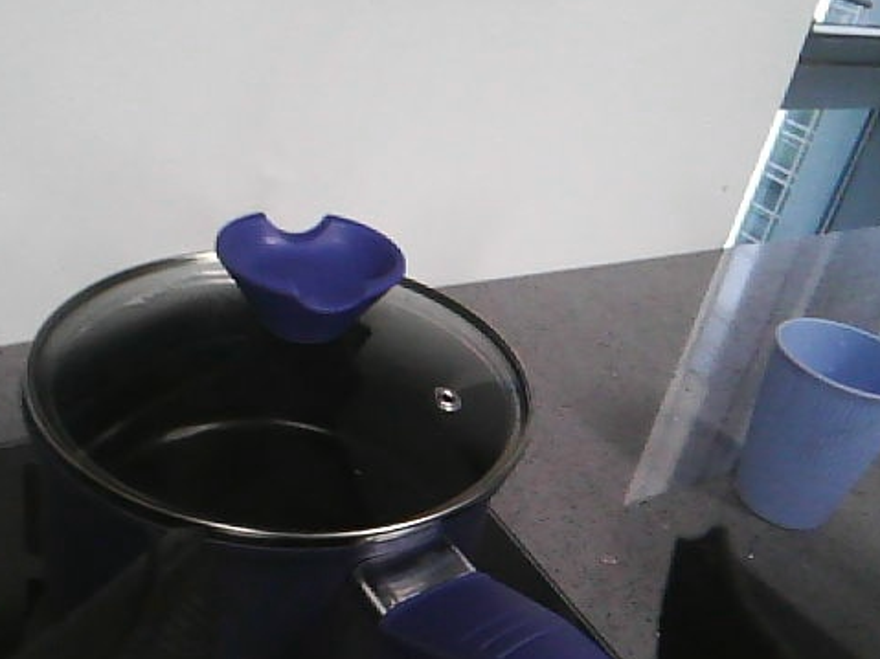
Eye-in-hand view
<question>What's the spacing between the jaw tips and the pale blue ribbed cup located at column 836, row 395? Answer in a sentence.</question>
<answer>The gap from the gripper tips to the pale blue ribbed cup located at column 836, row 395 is around 401 mm.</answer>
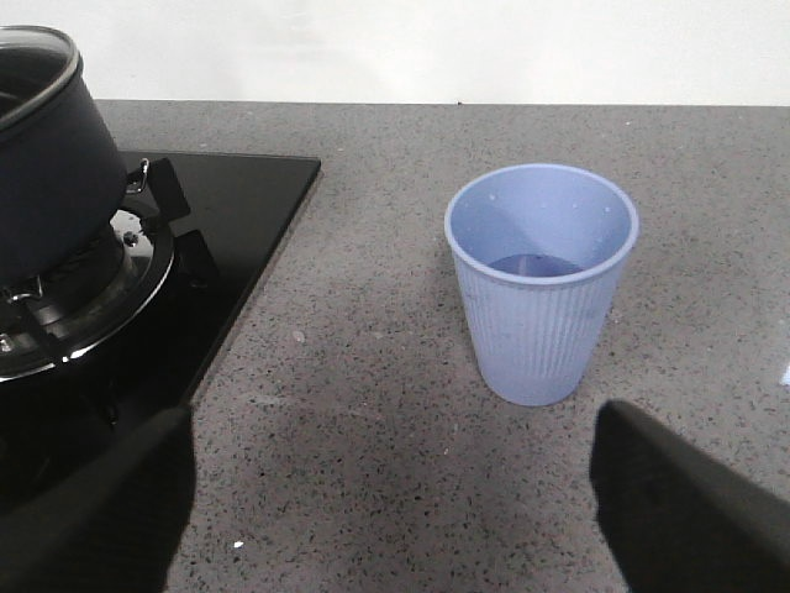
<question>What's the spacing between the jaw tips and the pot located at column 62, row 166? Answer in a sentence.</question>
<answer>The gap from the gripper tips to the pot located at column 62, row 166 is around 293 mm.</answer>
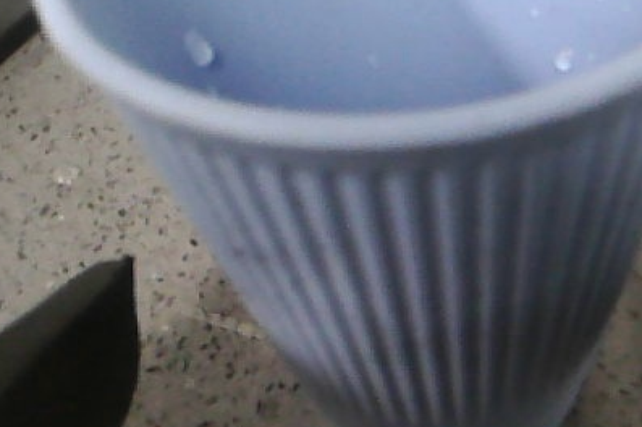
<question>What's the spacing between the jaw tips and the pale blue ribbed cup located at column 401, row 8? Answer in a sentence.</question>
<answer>The gap from the gripper tips to the pale blue ribbed cup located at column 401, row 8 is around 51 mm.</answer>
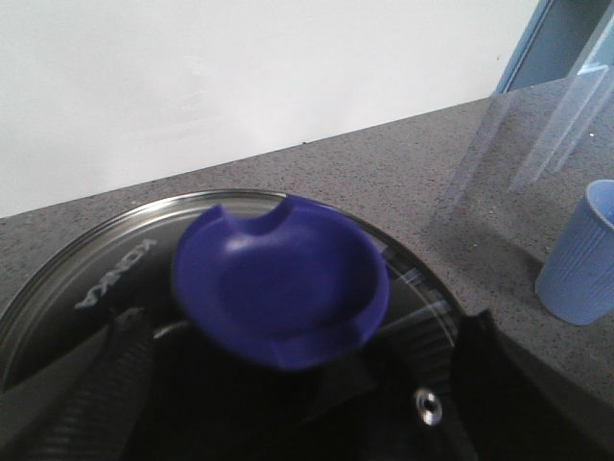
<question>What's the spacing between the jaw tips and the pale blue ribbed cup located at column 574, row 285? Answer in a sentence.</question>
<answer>The gap from the gripper tips to the pale blue ribbed cup located at column 574, row 285 is around 337 mm.</answer>
